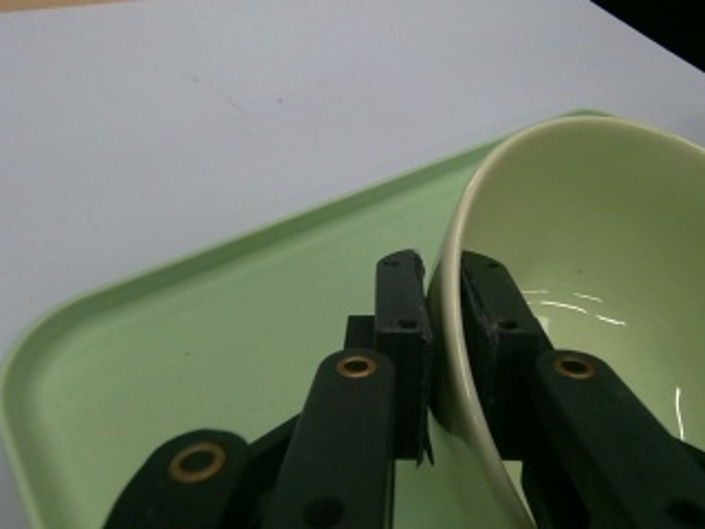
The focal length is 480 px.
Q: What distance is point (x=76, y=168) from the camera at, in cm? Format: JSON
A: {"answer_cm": 23.3}
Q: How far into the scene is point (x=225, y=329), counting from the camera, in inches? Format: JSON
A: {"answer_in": 7.5}
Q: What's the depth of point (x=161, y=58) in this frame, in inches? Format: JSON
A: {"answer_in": 11.8}
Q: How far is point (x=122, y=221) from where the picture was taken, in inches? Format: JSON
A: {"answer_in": 8.6}
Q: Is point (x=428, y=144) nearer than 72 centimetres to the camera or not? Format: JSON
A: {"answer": true}
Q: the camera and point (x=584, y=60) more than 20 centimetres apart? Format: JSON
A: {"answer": true}
